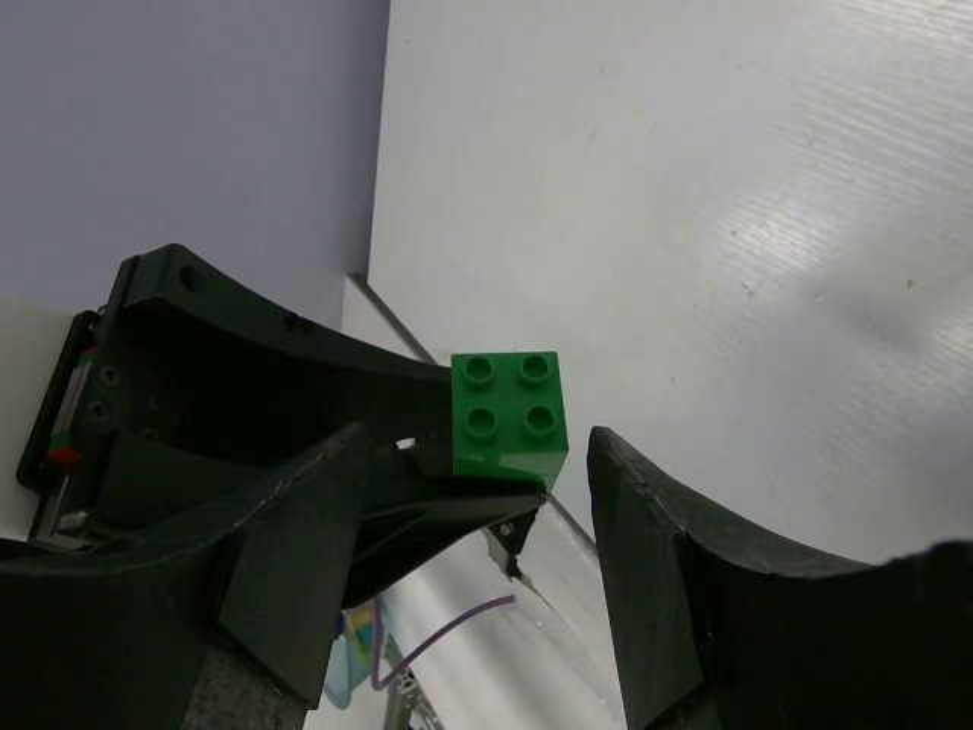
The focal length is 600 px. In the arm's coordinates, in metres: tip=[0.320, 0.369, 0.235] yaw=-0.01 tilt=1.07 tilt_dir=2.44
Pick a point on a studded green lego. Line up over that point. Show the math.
Studded green lego: pixel (508, 399)
Spot straight below the gripper: (878, 325)
Offset right in the picture ≈ -0.017 m
Offset up in the picture ≈ 0.000 m
Picture right, in the arm's axes = (cos(yaw), sin(yaw)) = (cos(-0.01), sin(-0.01)) = (1.000, -0.010)
Picture up, in the arm's axes = (-sin(yaw), cos(yaw)) = (0.010, 1.000)
Move = offset right × picture right + offset up × picture up = -0.017 × (1.000, -0.010) + 0.000 × (0.010, 1.000) = (-0.017, 0.000) m
New position = tip + move = (0.320, 0.369) + (-0.017, 0.000) = (0.303, 0.369) m
Distance to move = √((-0.017)² + 0.000²) = 0.017 m
Already lined up (within 0.02 m)? 0.017 < 0.02, so yes
